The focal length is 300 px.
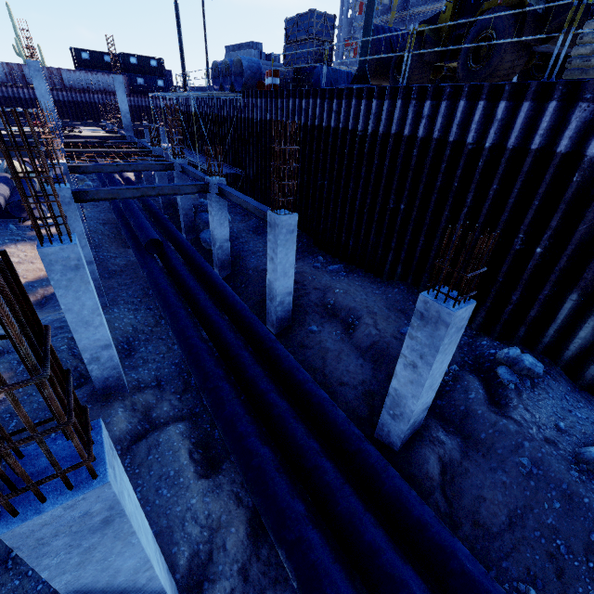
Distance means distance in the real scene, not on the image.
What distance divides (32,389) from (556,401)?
12236 millimetres

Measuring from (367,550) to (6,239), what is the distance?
1951 cm

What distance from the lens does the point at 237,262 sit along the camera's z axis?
552 inches

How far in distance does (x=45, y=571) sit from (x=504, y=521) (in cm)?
667

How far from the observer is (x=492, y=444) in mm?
5930

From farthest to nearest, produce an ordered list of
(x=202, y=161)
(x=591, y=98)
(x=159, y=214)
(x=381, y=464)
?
(x=202, y=161) > (x=159, y=214) > (x=591, y=98) > (x=381, y=464)

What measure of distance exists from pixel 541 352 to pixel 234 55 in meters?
28.1

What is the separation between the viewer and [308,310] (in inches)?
406

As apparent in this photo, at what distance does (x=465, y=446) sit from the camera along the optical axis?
608 centimetres

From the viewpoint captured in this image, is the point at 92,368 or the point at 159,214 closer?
the point at 92,368

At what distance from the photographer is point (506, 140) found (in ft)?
23.1

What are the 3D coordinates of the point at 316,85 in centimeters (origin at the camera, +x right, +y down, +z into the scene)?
(88, -928, 1305)

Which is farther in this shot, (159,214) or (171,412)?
(159,214)

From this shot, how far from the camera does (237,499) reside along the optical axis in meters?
6.22

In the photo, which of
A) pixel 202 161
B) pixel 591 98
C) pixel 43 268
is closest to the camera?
pixel 591 98

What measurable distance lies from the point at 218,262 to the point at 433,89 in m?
9.63

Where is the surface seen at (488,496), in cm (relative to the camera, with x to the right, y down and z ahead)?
(355, 368, 550)

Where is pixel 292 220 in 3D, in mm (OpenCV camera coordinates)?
(-114, -2085, 8086)

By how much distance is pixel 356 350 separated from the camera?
8.51 metres

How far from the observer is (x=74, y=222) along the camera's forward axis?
9.50 meters

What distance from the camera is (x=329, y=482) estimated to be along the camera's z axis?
16.1 ft

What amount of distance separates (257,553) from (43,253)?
6872 mm

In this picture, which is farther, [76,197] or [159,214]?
[159,214]
